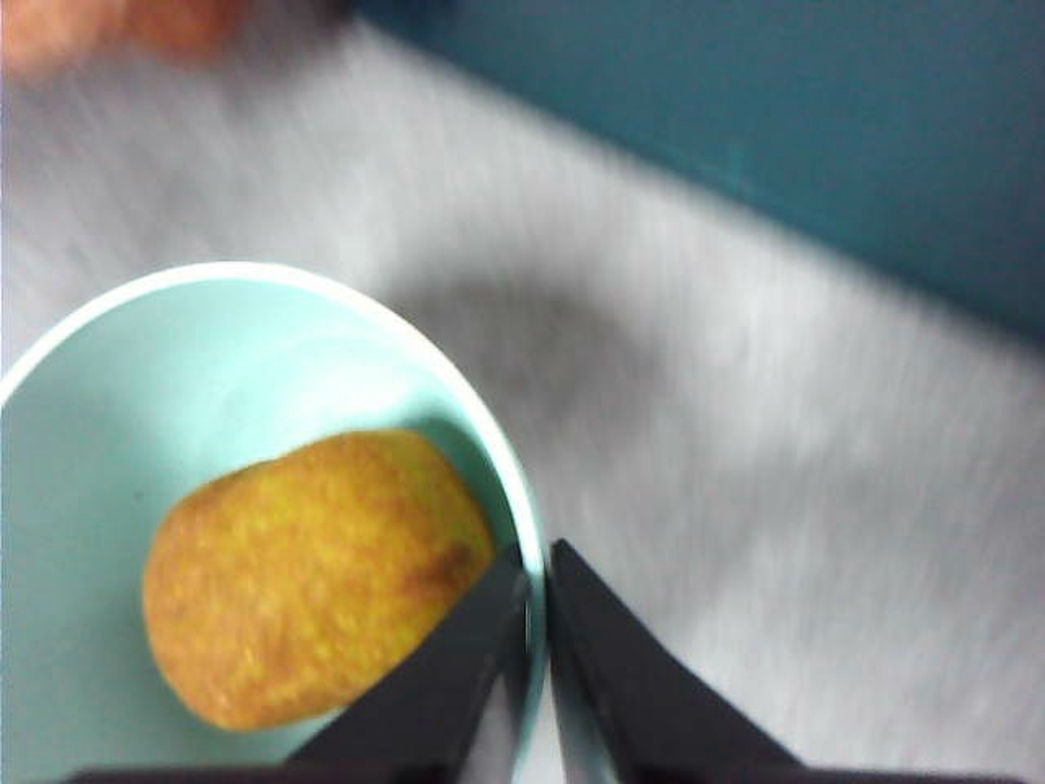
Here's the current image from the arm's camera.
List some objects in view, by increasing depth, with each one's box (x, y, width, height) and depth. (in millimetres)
orange brown bread: [144, 430, 351, 300], 129 mm
dark teal box: [361, 0, 684, 340], 165 mm

